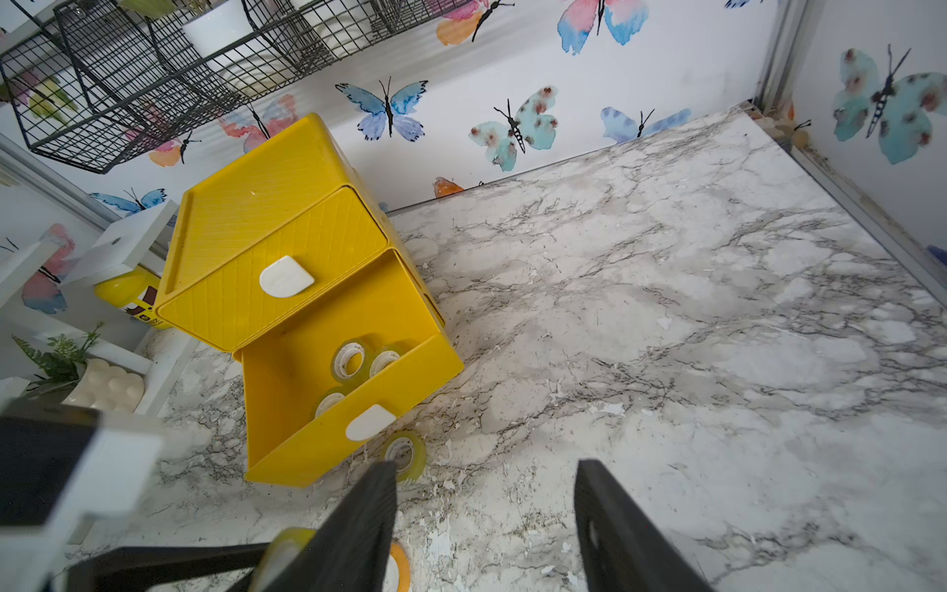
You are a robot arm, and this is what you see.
Query: Still short of the drawer handle @ x=376, y=418 after the jaws advance 8 cm straight ahead? Answer yes or no.
Result: Yes
Query: How far off is the marble @ x=688, y=329 from the hand's fingertips?
Result: 33.6 cm
Query: Tell me how far the end effector's fingertips are from the colourless tape roll @ x=402, y=447.
Result: 31.1 cm
Query: Give me the side offset to the drawer handle @ x=376, y=418, measured from the fingertips.
Result: 9.0 cm to the left
